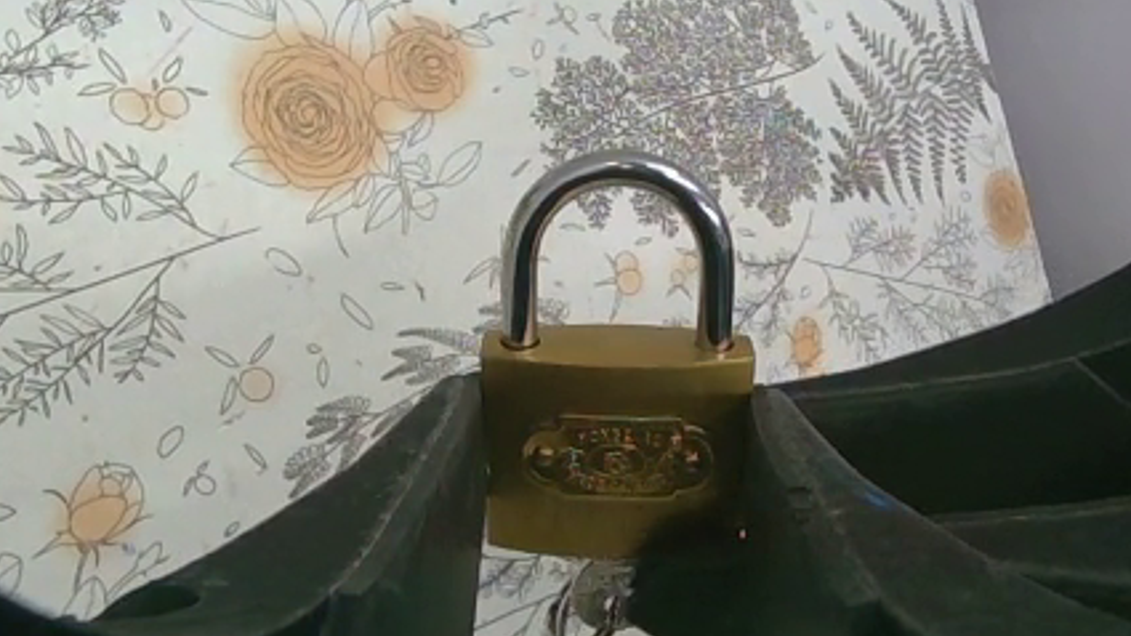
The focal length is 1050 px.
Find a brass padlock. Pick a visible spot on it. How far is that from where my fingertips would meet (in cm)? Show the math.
Where the fingertips would meet: pixel (616, 413), depth: about 14.9 cm
Brass padlock: pixel (613, 421), depth: about 13.7 cm
Ahead = object depth - fingertip depth = 13.7 - 14.9 = -1.2 cm
Right of the fingertips: about 0.0 cm
Down from the fingertips: about 0.0 cm
Straight-line distance = sqrt(ahead^2 + right^2 + down^2) = sqrt((-1.2)^2 + 0.0^2 + 0.0^2) = 1.2 cm
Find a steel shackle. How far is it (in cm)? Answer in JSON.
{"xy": [650, 171], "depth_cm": 13.2}
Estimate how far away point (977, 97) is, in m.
0.522
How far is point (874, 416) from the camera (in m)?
0.171
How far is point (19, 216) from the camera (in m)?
0.242
